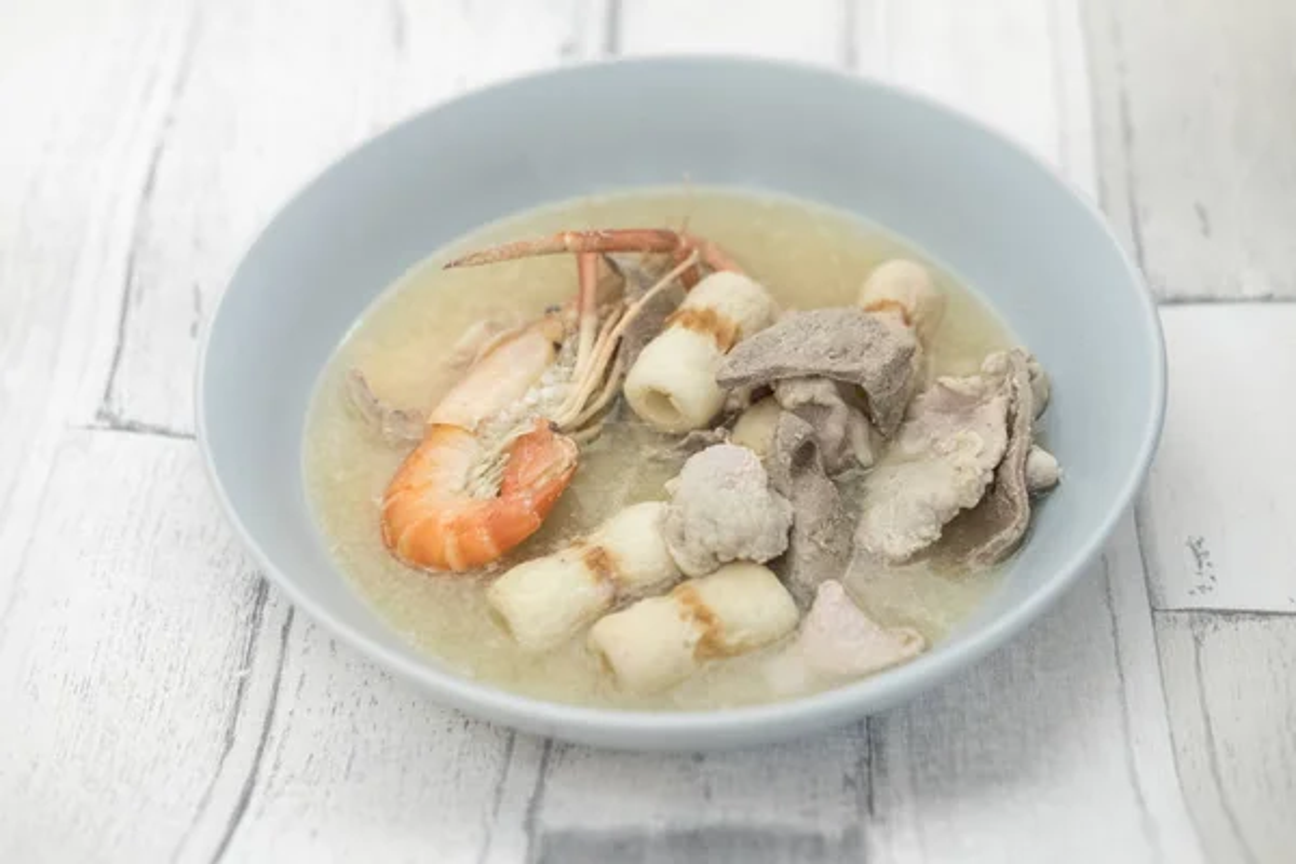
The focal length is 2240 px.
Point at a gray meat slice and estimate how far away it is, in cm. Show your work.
Position in the image: (1009, 480)
Opposite edges: (981, 567), (1024, 353)
Apparent size = √((1024 - 981)² + (567 - 353)²) = 218 px
Physical size ≈ 4.4 cm
Depth = focal length × physical size / apparent size = 2240 × 4.4 / 218 = 45.2 cm
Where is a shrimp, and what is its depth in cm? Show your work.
Position in the image: (515, 426)
Opposite edges: (411, 564), (653, 249)
Apparent size = √((653 - 411)² + (564 - 249)²) = 397 px
Physical size ≈ 8.4 cm
Depth = focal length × physical size / apparent size = 2240 × 8.4 / 397 = 47.4 cm
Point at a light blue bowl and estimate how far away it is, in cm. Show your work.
Position in the image: (716, 150)
Opposite edges: (210, 331), (1150, 305)
Apparent size = √((1150 - 210)² + (331 - 305)²) = 940 px
Physical size ≈ 21.2 cm
Depth = focal length × physical size / apparent size = 2240 × 21.2 / 940 = 50.5 cm
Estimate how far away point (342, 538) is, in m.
0.463
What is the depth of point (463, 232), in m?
0.532
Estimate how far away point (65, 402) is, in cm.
51.5
